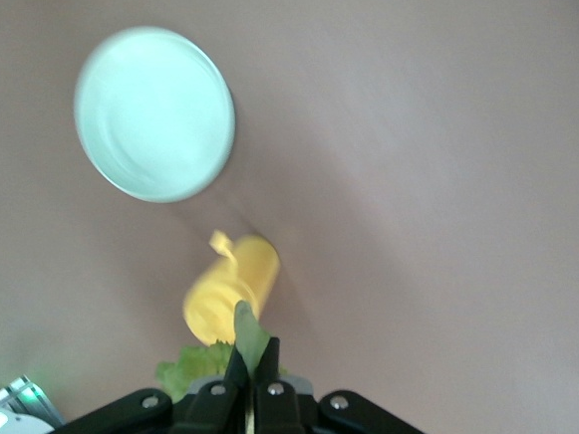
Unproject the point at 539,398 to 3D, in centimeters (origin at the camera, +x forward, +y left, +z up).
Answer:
(48.0, -31.3, -22.8)

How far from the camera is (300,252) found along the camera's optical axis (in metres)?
0.490

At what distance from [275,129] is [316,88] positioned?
2.68 inches

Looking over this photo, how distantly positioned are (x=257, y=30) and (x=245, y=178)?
0.573 feet

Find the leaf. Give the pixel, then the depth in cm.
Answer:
[251,332], 15.5 cm

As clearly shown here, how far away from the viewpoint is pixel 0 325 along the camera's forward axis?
57.9cm

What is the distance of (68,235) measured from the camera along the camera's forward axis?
53.5 centimetres

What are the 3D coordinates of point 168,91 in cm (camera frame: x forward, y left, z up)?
(46.8, 14.7, 15.4)

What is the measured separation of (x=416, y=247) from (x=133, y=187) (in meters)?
0.360

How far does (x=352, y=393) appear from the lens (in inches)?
4.40

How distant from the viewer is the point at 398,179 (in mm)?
458

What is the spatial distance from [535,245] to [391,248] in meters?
0.164

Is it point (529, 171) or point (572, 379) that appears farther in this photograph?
point (572, 379)

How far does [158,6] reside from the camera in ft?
1.512

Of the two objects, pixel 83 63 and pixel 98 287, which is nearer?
pixel 83 63

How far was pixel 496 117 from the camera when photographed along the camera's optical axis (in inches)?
16.95

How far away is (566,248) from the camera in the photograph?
1.459 ft

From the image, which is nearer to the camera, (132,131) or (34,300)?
(132,131)
